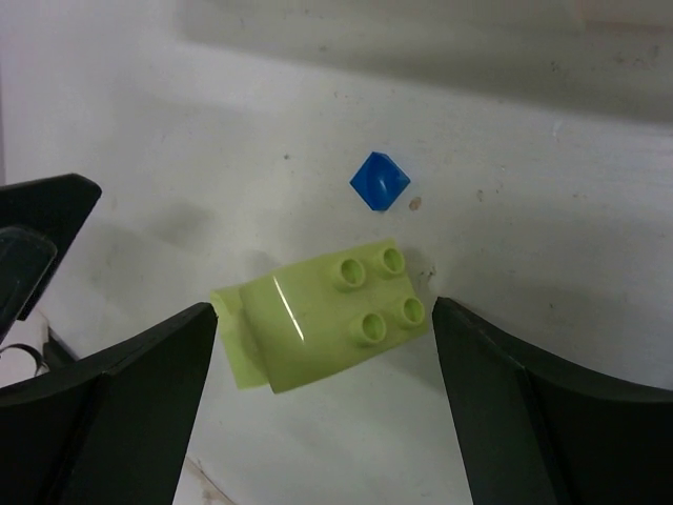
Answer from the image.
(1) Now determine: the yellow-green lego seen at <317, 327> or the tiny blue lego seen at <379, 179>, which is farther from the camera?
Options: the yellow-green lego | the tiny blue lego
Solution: the tiny blue lego
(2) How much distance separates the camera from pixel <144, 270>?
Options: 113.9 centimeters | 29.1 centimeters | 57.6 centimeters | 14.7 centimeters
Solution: 29.1 centimeters
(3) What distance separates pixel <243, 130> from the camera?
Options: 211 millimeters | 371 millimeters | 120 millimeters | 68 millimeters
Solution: 211 millimeters
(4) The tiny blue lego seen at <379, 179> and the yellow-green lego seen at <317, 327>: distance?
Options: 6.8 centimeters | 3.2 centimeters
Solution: 6.8 centimeters
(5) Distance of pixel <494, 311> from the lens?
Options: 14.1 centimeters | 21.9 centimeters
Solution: 14.1 centimeters
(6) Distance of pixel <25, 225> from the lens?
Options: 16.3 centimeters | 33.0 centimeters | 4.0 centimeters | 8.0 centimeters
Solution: 16.3 centimeters
